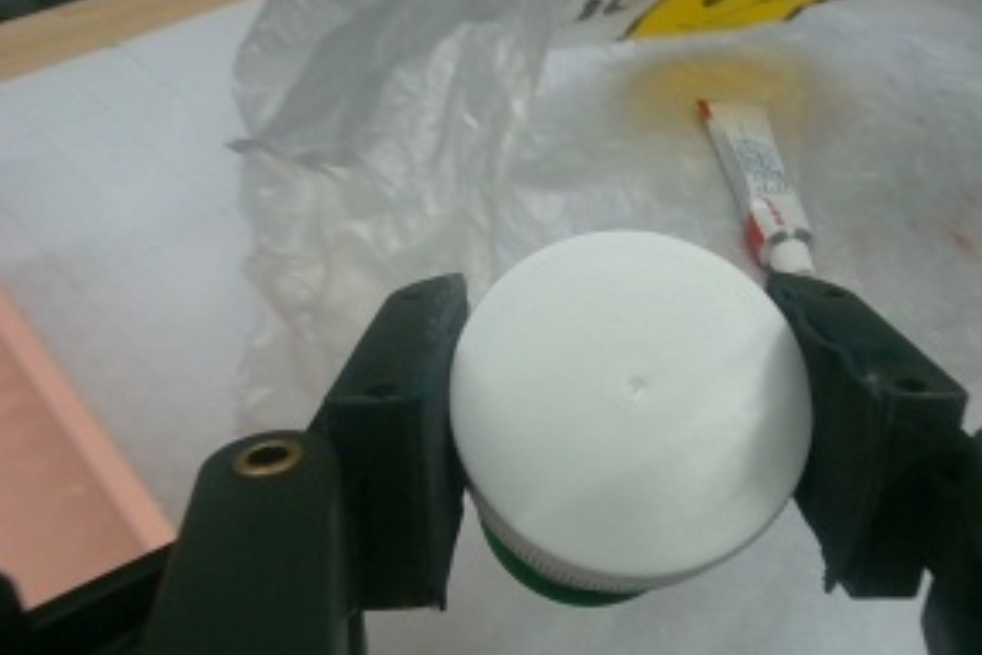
From where the camera sits, is the white tube farther or closer than the white cap at pixel [632, 407]?
farther
Is the width of the white cap at pixel [632, 407] over 0.06 m? Answer yes or no.
no
Where is the white tube vertically in the frame compared to the white cap at pixel [632, 407], up or down?
up
Which horizontal direction must the white tube itself travel to be centred in the picture?
left
